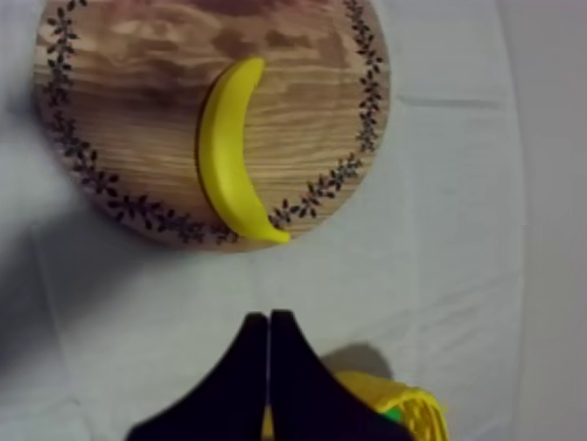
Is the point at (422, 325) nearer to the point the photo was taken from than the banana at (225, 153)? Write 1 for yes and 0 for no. 0
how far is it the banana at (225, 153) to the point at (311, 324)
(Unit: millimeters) Around 175 millimetres.
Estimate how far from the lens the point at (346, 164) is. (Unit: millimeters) Around 385 millimetres.
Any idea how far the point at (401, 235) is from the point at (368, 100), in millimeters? Around 133 millimetres.
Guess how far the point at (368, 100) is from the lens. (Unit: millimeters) Around 392 millimetres.
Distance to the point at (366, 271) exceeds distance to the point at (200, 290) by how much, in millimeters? Around 69 millimetres.
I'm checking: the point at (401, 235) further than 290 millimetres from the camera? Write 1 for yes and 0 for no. 1
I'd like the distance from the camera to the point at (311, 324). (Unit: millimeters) Around 398 millimetres.
